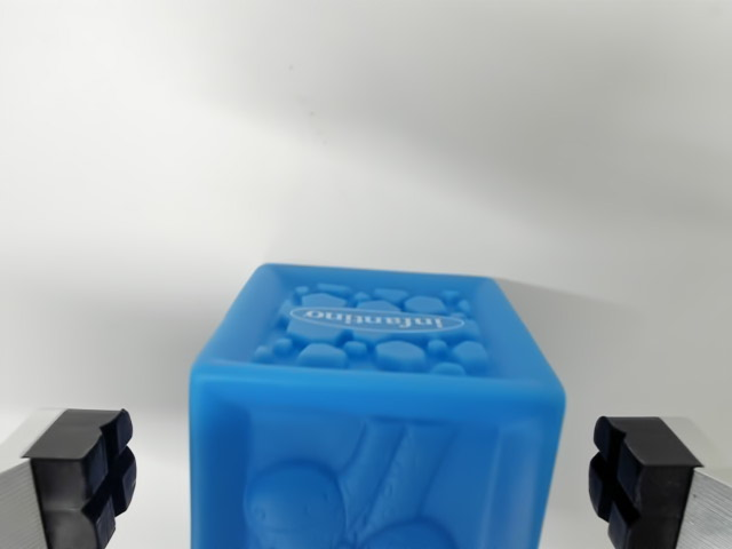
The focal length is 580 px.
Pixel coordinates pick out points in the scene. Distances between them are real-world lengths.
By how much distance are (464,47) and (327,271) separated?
54 millimetres

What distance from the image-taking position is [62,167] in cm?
12.3

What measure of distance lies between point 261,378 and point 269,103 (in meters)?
0.06

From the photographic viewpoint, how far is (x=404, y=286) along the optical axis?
0.12 metres

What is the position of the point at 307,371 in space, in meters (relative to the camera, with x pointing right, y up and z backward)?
(-0.010, -0.013, -0.082)

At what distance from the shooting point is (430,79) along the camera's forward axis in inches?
4.63

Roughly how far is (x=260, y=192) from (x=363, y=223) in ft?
0.07

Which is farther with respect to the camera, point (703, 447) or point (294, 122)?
point (294, 122)

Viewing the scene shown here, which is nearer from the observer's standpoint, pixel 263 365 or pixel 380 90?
pixel 263 365

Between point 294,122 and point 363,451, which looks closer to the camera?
point 363,451

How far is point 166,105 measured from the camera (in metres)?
0.12

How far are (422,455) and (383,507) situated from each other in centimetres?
1.0

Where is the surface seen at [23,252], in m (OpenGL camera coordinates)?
(-0.077, 0.005, -0.128)

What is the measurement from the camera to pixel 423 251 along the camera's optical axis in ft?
0.42

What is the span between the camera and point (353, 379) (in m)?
0.08

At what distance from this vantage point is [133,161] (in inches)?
4.82

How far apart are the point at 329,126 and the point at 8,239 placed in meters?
0.07

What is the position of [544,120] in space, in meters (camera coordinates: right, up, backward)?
(0.035, 0.032, -0.120)

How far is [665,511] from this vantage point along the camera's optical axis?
3.56 inches

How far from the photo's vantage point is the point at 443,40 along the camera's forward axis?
0.12m

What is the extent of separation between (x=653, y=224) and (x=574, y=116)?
1.16 inches
